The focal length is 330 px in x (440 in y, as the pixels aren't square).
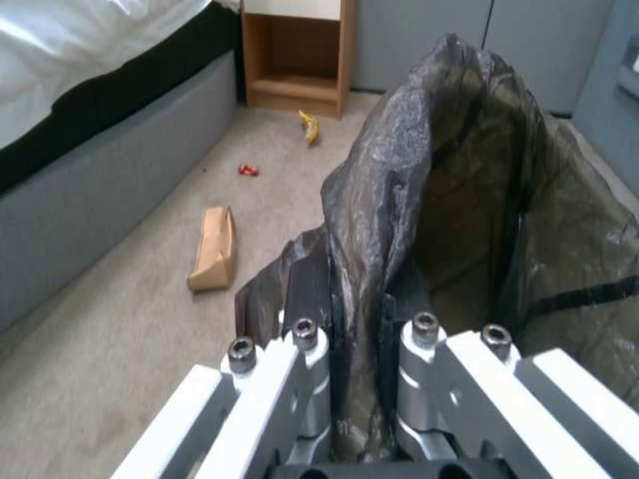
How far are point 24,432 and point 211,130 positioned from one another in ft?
2.603

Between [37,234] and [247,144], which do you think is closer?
[37,234]

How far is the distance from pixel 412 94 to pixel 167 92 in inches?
36.27

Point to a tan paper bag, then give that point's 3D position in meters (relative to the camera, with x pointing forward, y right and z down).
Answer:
(214,248), at (0.707, -0.227, 0.009)

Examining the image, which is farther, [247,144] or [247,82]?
[247,82]

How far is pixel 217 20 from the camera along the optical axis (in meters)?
1.076

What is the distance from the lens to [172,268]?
73.5 cm

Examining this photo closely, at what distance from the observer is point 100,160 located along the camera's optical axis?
2.281 feet

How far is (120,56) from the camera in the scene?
2.199 ft

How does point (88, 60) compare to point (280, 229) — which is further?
point (280, 229)

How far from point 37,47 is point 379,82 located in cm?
130.7

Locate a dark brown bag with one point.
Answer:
(478, 199)

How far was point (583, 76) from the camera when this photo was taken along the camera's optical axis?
52.65 inches

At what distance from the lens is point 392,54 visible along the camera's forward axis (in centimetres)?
146.9

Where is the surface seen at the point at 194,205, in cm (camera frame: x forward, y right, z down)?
(89.2, -34.4, -7.6)

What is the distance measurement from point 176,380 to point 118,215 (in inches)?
15.15

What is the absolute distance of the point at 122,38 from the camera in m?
0.658

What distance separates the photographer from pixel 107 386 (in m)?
0.544

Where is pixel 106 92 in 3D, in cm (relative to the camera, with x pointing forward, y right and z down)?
(70.0, -46.2, -24.6)
